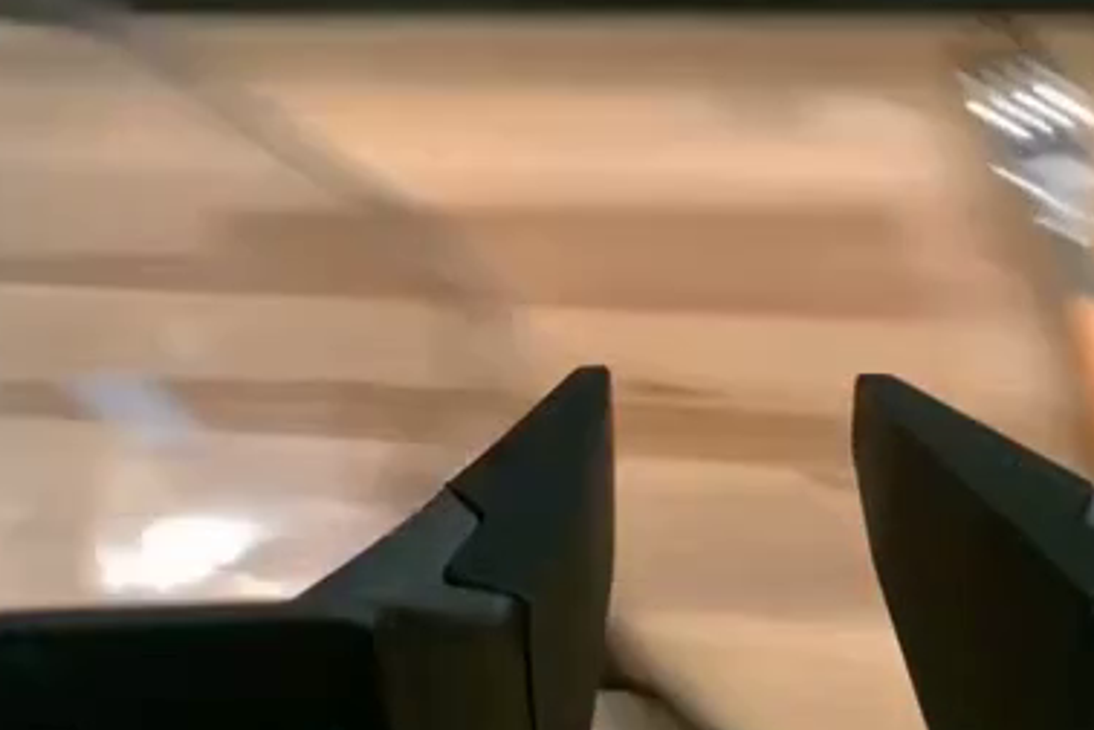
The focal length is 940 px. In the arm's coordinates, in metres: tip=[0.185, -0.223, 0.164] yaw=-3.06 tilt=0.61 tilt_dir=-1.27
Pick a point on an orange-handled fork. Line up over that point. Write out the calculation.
Orange-handled fork: pixel (1086, 305)
Going straight down, the gripper lands at: (794, 444)
Gap right in the picture ≈ 0.086 m
Gap up in the picture ≈ 0.040 m
Picture right, in the arm's axes = (cos(yaw), sin(yaw)) = (cos(-3.06), sin(-3.06)) = (-0.997, -0.082)
Picture up, in the arm's axes = (-sin(yaw), cos(yaw)) = (0.082, -0.997)
Move = gap right × picture right + gap up × picture up = 0.086 × (-0.997, -0.082) + 0.040 × (0.082, -0.997) = (-0.082, -0.047) m
Goal = tip + move = (0.185, -0.223) + (-0.082, -0.047) = (0.103, -0.270) m
Distance to move = √((-0.082)² + (-0.047)²) = 0.095 m
Lined up already (within 0.02 m)? 0.095 ≥ 0.02, so no
